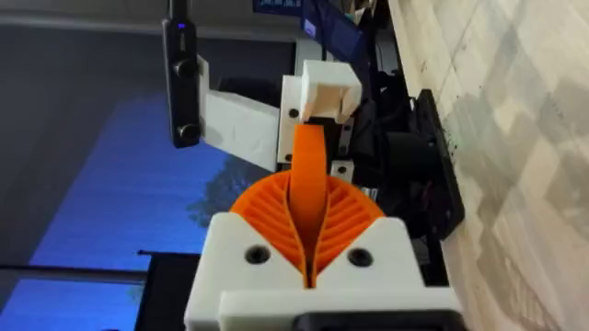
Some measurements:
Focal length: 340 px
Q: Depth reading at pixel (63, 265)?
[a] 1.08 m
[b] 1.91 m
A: [b] 1.91 m
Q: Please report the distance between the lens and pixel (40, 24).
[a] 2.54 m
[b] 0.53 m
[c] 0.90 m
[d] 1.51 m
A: [a] 2.54 m
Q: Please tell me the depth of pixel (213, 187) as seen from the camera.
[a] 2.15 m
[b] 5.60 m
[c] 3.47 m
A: [a] 2.15 m
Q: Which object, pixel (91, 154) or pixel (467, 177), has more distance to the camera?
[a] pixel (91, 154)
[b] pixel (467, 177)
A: [a] pixel (91, 154)
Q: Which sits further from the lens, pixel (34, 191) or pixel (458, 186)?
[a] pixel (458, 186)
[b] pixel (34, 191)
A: [b] pixel (34, 191)
